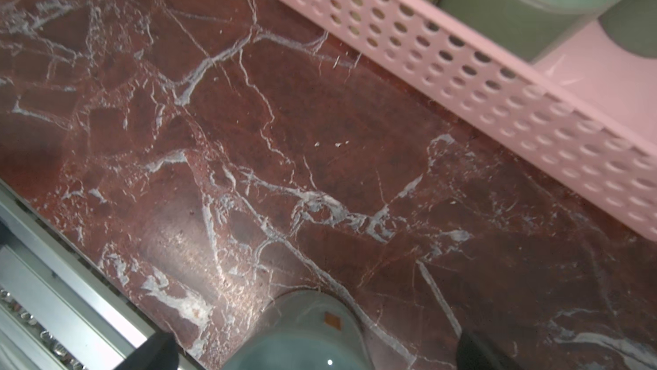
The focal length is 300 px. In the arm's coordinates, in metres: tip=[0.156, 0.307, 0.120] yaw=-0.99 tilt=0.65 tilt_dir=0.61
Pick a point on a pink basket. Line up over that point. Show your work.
Pink basket: at (450, 66)
Spot straight below the gripper: (320, 312)
Error right in the picture ≈ 0.074 m
Error up in the picture ≈ 0.121 m
Picture right, in the arm's axes = (cos(yaw), sin(yaw)) = (cos(-0.99), sin(-0.99)) = (0.549, -0.836)
Picture up, in the arm's axes = (-sin(yaw), cos(yaw)) = (0.836, 0.549)
Move = error right × picture right + error up × picture up = 0.074 × (0.549, -0.836) + 0.121 × (0.836, 0.549) = (0.142, 0.005) m
New position = tip + move = (0.156, 0.307) + (0.142, 0.005) = (0.298, 0.312) m
Length of the move = √(0.142² + 0.005²) = 0.142 m
Lined up before the move (within 0.02 m)? 0.142 ≥ 0.02, so no
